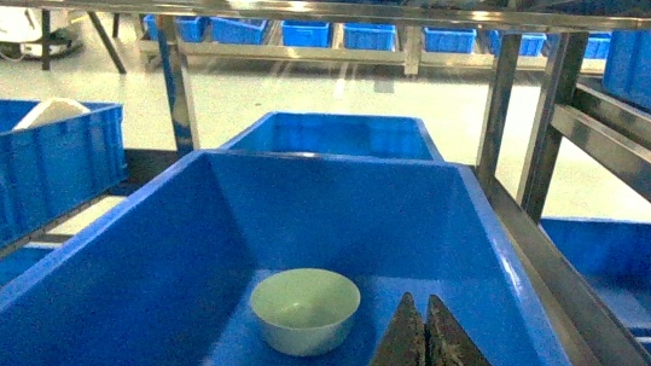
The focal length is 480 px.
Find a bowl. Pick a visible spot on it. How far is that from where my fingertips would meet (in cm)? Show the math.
Where the fingertips would meet: pixel (418, 309), depth ≈ 10.1 cm
Bowl: pixel (306, 307), depth ≈ 58.1 cm
Ahead = object depth - fingertip depth = 58.1 - 10.1 = 48.0 cm
Right of the fingertips ≈ -9.3 cm
Down from the fingertips ≈ 10.6 cm
Straight-line distance = √(ahead² + right² + down²) = √(48.0² + (-9.3)² + 10.6²) = 50.0 cm
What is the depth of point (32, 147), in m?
0.76
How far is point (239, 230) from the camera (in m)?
0.65
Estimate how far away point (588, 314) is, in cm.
57.6
